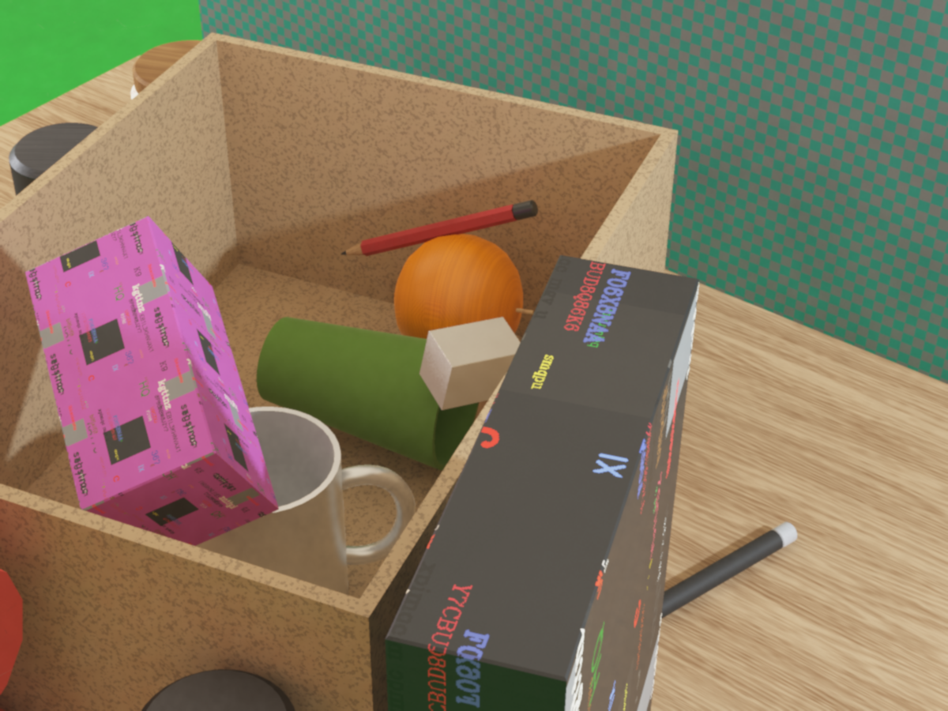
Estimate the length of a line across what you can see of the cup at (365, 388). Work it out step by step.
Real size ≈ 6.0 cm
Edge pixels: (348, 433), (388, 333)
Size in pixels = √((388 - 348)² + (433 - 333)²) = 108 px
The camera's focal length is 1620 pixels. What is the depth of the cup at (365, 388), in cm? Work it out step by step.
Distance = focal length × real size / size in pixels = 1620 × 6.0 / 108 = 90.0 cm
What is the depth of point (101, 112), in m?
1.263
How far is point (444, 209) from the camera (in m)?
1.000
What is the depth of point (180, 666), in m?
0.691
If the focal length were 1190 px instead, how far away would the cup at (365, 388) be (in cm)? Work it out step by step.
Distance = focal length × real size / size in pixels = 1190 × 6.0 / 108 = 66.1 cm
